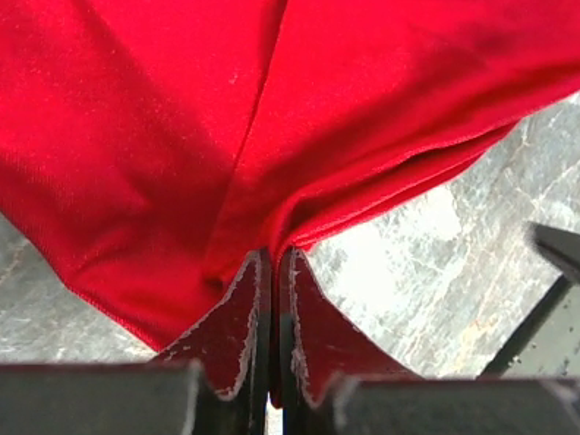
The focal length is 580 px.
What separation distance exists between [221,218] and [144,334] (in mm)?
37

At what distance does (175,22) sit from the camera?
139mm

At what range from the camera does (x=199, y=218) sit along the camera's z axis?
0.16m

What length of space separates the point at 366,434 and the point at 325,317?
0.217 feet

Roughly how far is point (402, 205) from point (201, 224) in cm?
9.3

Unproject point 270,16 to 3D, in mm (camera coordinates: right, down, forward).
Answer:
(-6, -56, 157)

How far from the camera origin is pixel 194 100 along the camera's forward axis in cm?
14.8

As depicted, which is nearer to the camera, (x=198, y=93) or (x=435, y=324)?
(x=198, y=93)

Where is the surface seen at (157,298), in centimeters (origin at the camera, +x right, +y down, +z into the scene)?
(-3.5, 2.1, 15.2)

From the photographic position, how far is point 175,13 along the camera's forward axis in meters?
0.14

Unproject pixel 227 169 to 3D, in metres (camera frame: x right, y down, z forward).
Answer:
(-0.017, -0.014, 0.161)

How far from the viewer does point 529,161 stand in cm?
27.9

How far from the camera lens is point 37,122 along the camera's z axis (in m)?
0.12

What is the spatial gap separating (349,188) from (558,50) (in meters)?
0.12

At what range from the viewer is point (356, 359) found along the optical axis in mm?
80

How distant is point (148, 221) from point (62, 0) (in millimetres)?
58

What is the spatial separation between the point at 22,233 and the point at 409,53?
0.13 metres

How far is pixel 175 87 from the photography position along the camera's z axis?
14.4 centimetres

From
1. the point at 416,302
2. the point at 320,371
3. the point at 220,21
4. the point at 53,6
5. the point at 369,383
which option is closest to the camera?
the point at 369,383

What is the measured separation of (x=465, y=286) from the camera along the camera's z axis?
27.6cm

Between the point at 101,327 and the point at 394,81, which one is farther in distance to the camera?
the point at 394,81

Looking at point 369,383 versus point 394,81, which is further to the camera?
point 394,81

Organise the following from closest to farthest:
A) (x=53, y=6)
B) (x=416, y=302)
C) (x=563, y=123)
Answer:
1. (x=53, y=6)
2. (x=416, y=302)
3. (x=563, y=123)
